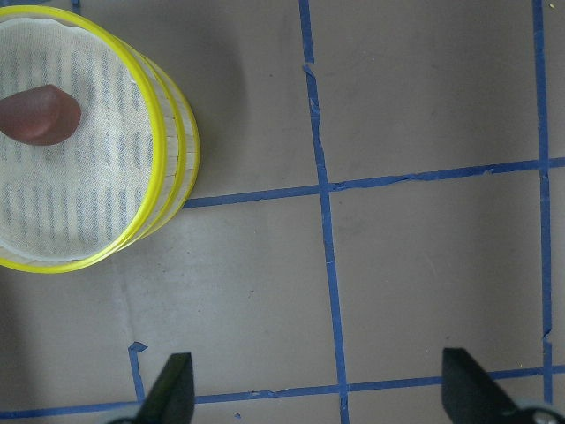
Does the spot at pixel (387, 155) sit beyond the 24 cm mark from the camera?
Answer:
Yes.
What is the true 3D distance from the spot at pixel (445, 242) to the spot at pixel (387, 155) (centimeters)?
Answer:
11.6 cm.
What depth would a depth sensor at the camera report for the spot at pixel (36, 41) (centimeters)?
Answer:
35.3 cm.
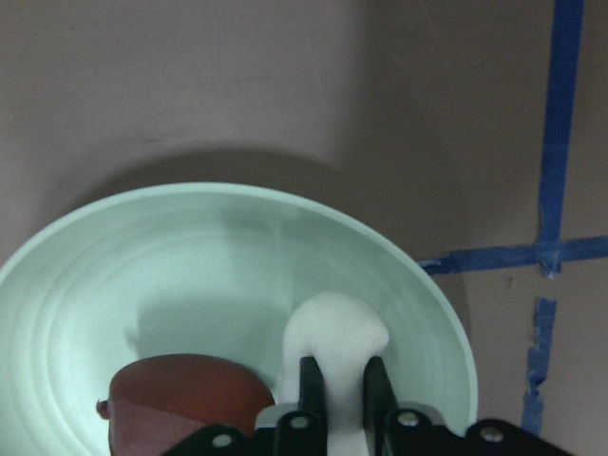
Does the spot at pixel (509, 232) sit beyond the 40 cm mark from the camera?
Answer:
No.
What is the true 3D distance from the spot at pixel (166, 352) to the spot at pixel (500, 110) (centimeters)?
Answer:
16.9 cm.
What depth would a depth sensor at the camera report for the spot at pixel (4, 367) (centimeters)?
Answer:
17.7 cm.
